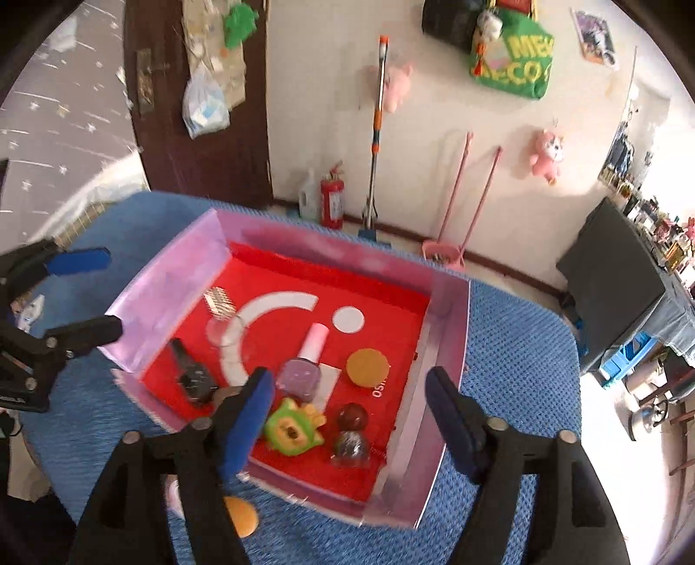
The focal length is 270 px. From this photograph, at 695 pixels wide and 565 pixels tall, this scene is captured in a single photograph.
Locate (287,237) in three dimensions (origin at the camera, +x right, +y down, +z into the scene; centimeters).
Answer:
(-6.9, -7.3, 29.2)

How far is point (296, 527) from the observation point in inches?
6.21

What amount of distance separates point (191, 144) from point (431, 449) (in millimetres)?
1224

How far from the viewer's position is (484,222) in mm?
1233

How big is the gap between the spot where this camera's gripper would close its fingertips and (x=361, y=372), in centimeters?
10.9

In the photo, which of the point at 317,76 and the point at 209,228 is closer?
the point at 209,228

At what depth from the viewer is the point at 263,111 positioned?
1.13 metres

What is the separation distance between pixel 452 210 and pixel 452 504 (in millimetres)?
1346

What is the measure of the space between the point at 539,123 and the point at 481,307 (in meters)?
1.11

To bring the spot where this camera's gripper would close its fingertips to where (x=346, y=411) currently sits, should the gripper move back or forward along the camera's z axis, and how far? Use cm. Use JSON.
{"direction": "forward", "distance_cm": 7.8}

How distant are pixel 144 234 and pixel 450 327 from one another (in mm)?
509

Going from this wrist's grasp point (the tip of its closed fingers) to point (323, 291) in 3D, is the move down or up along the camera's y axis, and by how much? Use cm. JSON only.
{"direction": "up", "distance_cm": 4.8}

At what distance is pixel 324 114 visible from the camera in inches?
43.49

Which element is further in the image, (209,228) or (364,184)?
(364,184)

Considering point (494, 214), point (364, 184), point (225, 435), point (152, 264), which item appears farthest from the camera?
point (364, 184)

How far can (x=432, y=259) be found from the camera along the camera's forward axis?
137.9 centimetres

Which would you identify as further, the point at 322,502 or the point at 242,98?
the point at 242,98

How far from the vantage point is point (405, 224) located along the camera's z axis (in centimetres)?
144.7

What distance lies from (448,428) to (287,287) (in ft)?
0.85

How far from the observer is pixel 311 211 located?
150.9 cm

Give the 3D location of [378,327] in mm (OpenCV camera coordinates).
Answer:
(32, 27, 282)

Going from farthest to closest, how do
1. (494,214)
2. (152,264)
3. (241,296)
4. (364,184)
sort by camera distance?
(364,184), (494,214), (241,296), (152,264)

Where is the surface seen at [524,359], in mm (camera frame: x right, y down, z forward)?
(218, 71, 271)

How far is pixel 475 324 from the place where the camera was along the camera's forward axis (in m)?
0.30

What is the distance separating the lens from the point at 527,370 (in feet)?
0.86

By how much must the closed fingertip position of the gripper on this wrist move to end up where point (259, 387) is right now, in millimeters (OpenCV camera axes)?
(-36, -3, -32)

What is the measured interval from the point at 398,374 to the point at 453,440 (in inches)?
6.97
